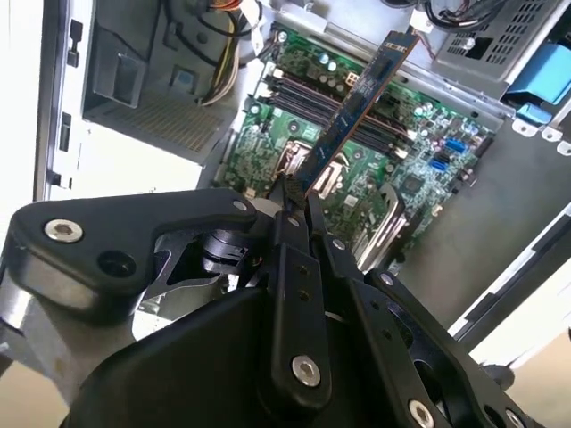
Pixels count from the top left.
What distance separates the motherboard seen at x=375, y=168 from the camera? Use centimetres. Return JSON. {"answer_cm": 38.7}
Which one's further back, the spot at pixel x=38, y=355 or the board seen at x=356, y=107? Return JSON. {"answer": "board seen at x=356, y=107"}
